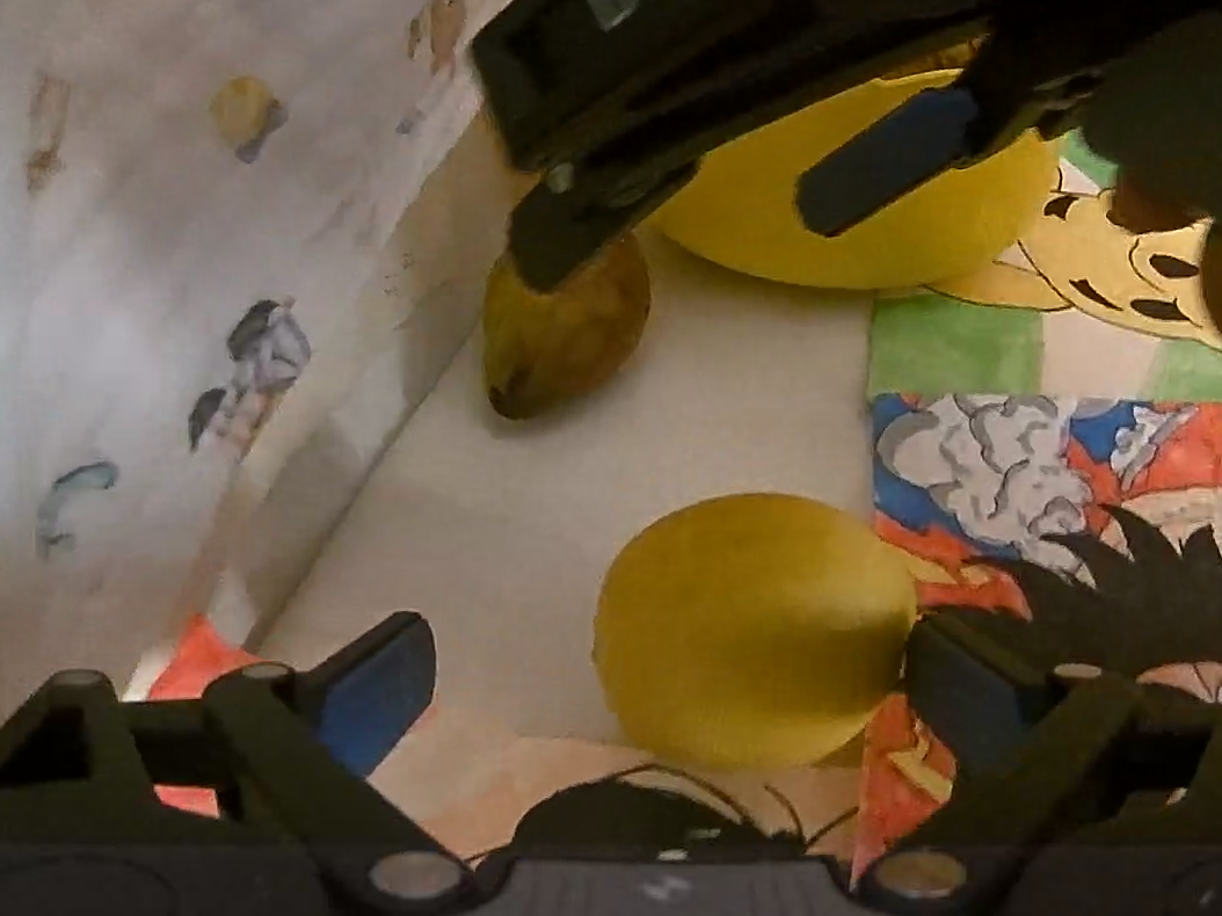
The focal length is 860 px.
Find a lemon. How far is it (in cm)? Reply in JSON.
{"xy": [754, 624], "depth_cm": 13.9}
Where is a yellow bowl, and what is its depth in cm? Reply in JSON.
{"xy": [734, 216], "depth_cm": 28.1}
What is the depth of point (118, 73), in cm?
11.4
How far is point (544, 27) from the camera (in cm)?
10.2
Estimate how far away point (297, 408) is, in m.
0.207
